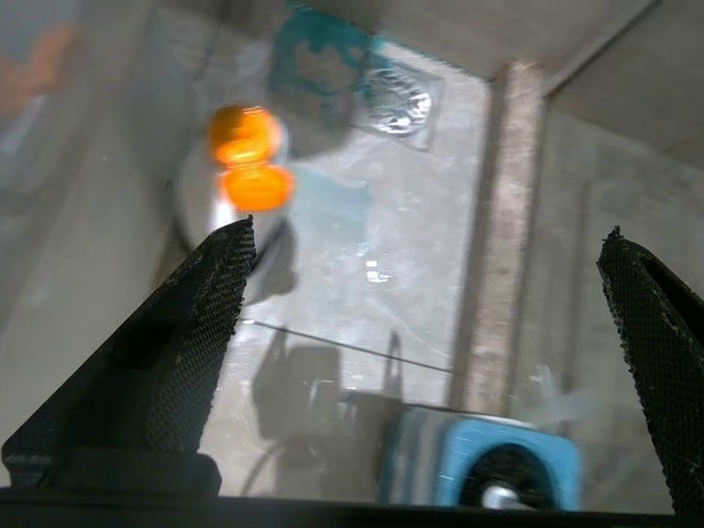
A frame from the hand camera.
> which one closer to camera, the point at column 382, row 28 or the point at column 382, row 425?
The point at column 382, row 425.
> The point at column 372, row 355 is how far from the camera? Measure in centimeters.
48.2 cm.
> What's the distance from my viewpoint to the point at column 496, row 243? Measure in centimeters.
49.1 cm.
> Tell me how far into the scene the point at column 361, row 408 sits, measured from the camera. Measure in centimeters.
46.7 cm.
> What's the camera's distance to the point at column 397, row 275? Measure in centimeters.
50.9 cm.
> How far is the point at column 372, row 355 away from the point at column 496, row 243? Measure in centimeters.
17.6 cm.
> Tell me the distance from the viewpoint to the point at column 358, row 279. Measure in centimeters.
49.7 cm.
